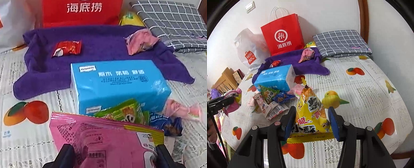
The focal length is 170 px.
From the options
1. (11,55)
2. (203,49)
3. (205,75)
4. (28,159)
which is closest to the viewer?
(28,159)

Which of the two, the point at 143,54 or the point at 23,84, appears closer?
the point at 23,84

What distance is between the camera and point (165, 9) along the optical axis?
0.56m

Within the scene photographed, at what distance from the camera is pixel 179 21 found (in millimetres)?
562

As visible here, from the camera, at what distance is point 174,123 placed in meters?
0.26

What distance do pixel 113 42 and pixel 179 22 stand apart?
0.30 metres

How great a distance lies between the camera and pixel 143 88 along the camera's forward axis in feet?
0.82

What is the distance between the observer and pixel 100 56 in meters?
0.40

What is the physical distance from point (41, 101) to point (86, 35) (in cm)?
25.1

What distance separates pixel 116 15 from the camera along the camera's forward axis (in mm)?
466

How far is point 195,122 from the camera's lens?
0.28m

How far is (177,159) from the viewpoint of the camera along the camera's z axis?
0.21m

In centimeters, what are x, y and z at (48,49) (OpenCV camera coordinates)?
(-13.9, -8.8, 40.2)

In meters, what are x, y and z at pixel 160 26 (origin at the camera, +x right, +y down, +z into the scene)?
(0.177, -0.189, 0.495)

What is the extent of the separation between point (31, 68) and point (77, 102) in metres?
0.13

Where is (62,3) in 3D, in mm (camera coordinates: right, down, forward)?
(-109, -213, 394)

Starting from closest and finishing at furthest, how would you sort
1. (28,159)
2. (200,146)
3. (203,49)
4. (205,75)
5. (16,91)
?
(28,159)
(200,146)
(16,91)
(205,75)
(203,49)

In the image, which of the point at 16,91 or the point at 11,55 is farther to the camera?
the point at 11,55

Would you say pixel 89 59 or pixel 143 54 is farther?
pixel 143 54

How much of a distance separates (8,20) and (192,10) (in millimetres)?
680

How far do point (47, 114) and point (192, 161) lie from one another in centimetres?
25.0

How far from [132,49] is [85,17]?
0.522ft

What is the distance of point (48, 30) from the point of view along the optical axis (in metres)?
0.42
